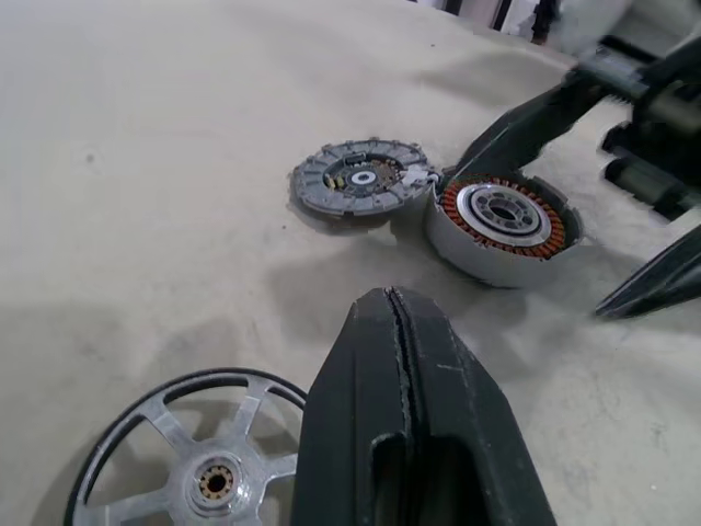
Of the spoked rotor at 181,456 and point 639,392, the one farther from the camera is point 639,392.
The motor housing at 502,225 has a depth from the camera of 24cm.
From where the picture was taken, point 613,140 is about 18cm away.
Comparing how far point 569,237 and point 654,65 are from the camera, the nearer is point 654,65.
